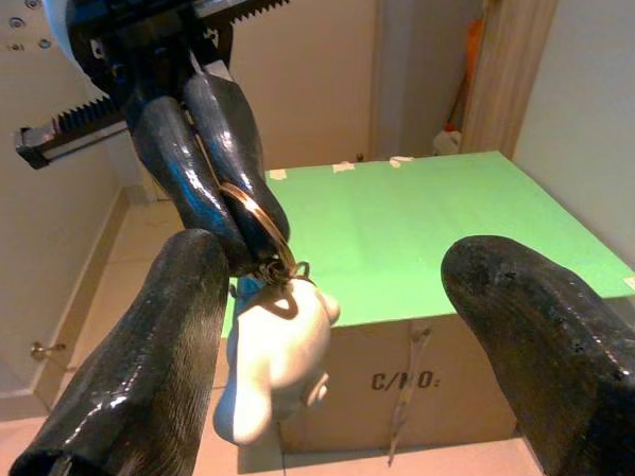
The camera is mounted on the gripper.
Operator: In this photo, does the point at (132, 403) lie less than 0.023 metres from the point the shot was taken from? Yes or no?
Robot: no
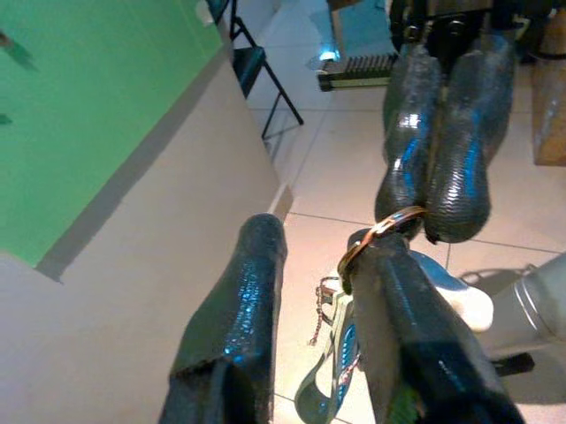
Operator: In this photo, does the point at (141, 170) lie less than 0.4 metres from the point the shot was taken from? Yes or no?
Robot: no
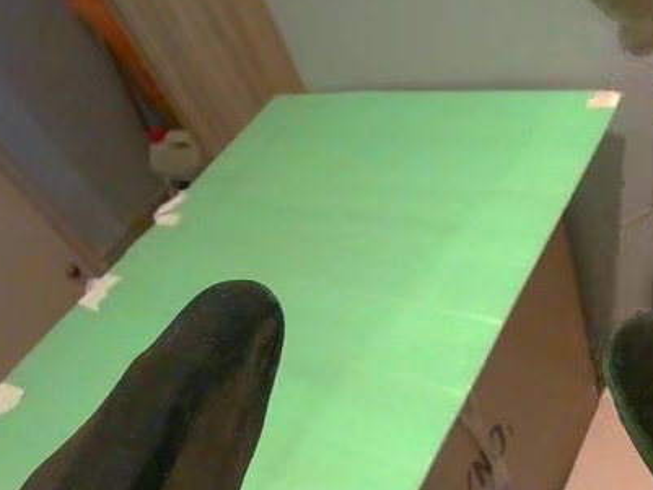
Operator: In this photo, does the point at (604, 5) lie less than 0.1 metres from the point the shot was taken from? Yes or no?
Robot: no
